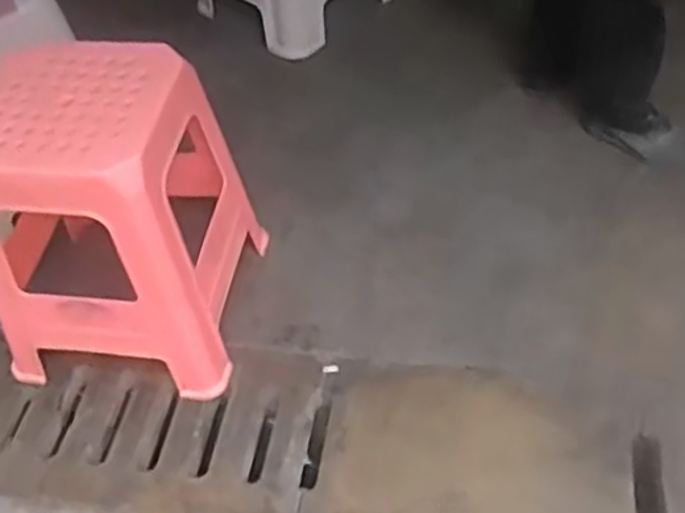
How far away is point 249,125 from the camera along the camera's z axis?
1.842 meters

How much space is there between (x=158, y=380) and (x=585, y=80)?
95.9 centimetres

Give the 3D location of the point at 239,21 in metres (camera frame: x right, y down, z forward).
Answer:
(-0.247, -0.561, 2.043)

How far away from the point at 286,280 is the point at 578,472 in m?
0.579

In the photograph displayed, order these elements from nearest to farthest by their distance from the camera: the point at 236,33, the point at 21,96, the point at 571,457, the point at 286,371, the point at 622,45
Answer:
the point at 21,96
the point at 571,457
the point at 286,371
the point at 622,45
the point at 236,33

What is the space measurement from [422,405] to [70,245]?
69.3cm

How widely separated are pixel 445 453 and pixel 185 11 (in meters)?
1.265

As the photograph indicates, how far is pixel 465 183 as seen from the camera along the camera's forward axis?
1713mm

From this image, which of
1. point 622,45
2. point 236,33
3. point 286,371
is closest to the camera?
point 286,371

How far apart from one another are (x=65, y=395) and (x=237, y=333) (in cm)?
29.5

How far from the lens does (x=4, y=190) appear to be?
1.139 meters

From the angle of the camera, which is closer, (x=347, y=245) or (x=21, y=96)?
(x=21, y=96)

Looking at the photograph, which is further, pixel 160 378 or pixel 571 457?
pixel 160 378

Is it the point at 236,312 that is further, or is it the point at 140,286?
the point at 236,312

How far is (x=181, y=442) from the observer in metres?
1.332

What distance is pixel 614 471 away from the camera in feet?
4.113

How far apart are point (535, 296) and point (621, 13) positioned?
0.530 meters

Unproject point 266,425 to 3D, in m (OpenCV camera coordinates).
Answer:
(-0.120, 0.267, 1.358)

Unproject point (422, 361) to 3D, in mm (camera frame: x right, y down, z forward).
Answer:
(131, 173, 1422)

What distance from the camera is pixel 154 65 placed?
3.886 ft

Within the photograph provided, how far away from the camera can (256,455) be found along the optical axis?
4.340 ft

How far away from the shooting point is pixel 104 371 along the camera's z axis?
1.406m

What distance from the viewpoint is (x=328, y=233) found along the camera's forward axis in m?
1.608
